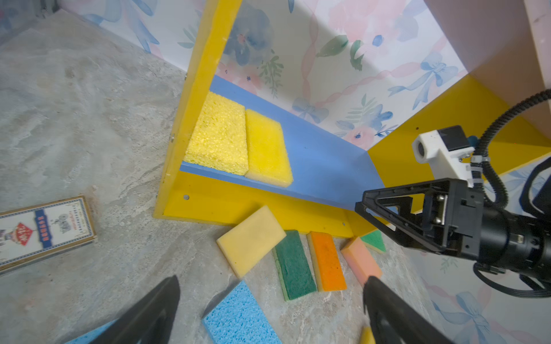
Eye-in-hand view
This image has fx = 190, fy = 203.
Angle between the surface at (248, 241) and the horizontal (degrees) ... 12
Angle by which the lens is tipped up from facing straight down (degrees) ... 51
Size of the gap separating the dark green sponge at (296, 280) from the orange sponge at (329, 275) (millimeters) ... 26
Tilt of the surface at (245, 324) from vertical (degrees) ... 89
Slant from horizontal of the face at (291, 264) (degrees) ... 1
